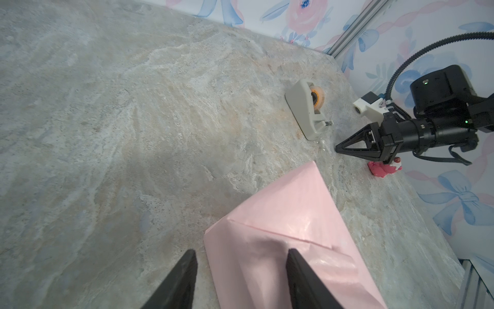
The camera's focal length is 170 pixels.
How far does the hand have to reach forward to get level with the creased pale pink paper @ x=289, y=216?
That'd be 19 mm.
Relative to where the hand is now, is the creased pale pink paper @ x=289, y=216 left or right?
Hmm, right.
